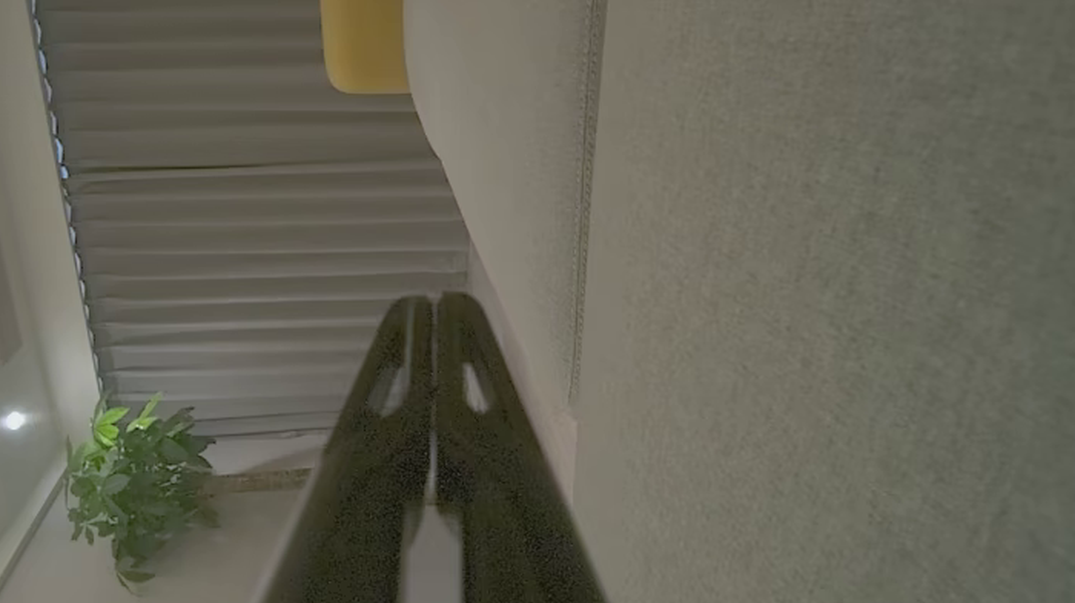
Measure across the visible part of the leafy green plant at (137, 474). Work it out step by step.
Physical size ≈ 75.3 cm
Opposite edges: (134, 409), (144, 580)
Size in the image = √((144 - 134)² + (580 - 409)²) = 171 px
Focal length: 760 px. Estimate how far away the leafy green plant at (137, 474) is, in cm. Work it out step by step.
Distance = focal length × physical size / size in the image = 760 × 75.3 / 171 = 334.7 cm
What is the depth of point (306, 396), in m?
4.218
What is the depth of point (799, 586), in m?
0.201
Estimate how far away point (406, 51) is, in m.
2.591
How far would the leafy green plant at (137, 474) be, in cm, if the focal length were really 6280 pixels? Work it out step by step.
Distance = focal length × physical size / size in the image = 6280 × 75.3 / 171 = 2765.4 cm
